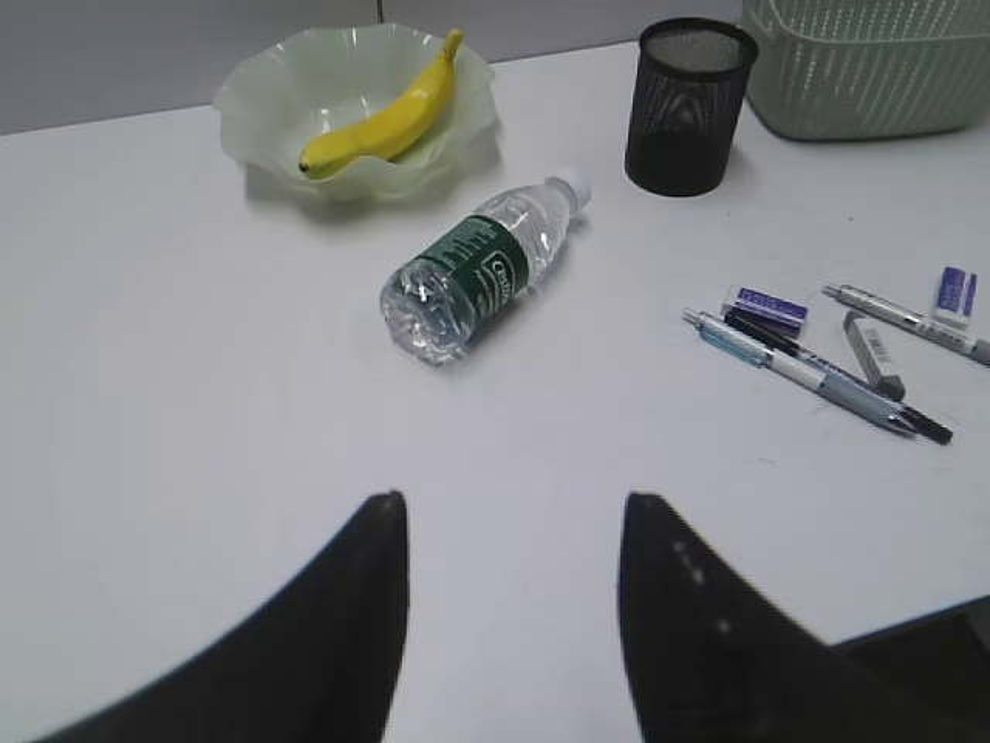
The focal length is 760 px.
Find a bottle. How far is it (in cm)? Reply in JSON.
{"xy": [500, 251], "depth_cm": 46.0}
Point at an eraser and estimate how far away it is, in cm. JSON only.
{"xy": [956, 287], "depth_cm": 49.1}
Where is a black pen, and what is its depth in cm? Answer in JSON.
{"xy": [930, 429], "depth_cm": 42.6}
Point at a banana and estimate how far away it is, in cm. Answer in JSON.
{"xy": [387, 132], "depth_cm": 57.4}
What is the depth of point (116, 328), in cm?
49.1
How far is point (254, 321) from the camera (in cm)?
49.5
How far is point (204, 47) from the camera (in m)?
0.636
